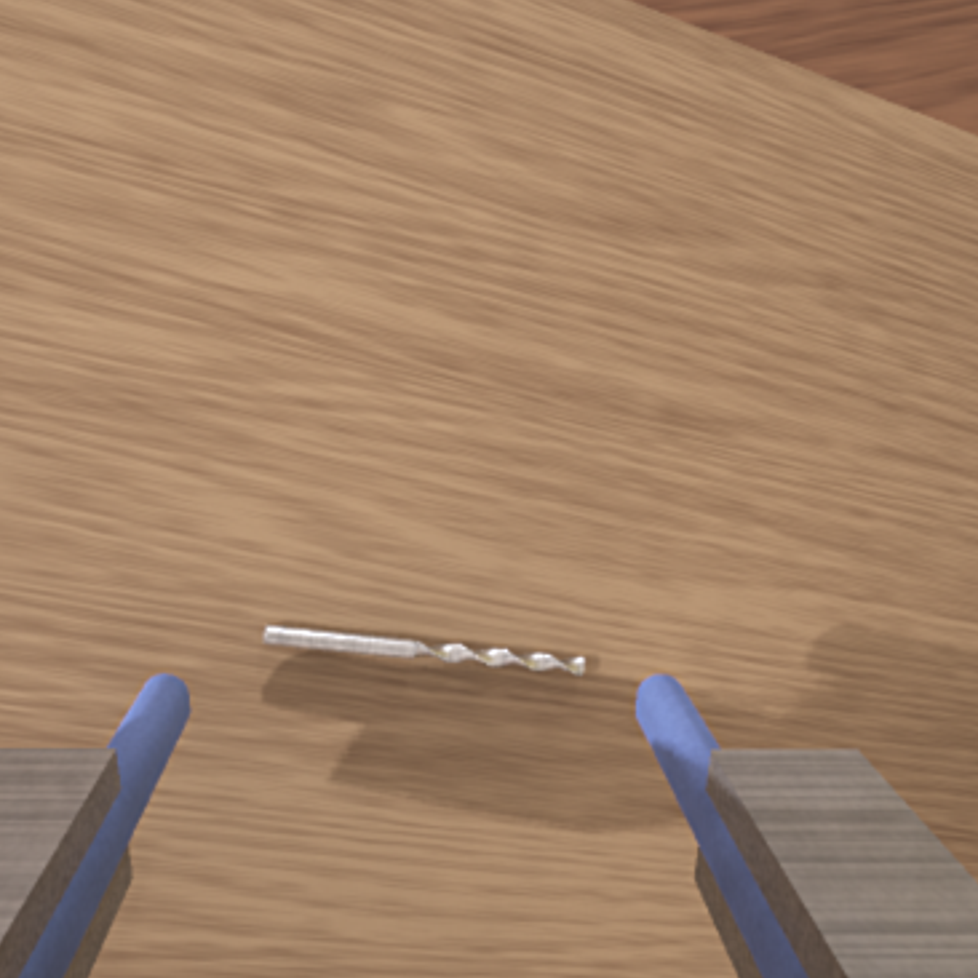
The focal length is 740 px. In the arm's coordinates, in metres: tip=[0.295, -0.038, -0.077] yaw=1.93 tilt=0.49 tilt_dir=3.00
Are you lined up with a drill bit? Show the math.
Drill bit: pixel (410, 647)
Where the gripper would land: (384, 680)
Offset right in the image: about 0.003 m
Offset up in the image: about 0.005 m
Image right, in the arm's axes = (cos(yaw), sin(yaw)) = (cos(1.93), sin(1.93)) = (-0.352, 0.936)
Image up, in the arm's axes = (-sin(yaw), cos(yaw)) = (-0.936, -0.352)
Move = offset right * image right + offset up * image up = 0.003 * (-0.352, 0.936) + 0.005 * (-0.936, -0.352) = (-0.006, 0.001) m
New position = tip + move = (0.295, -0.038) + (-0.006, 0.001) = (0.289, -0.037) m
Length of the move = sqrt((-0.006)^2 + 0.001^2) = 0.006 m
Lined up (within 0.02 m)? 0.006 < 0.02, so yes
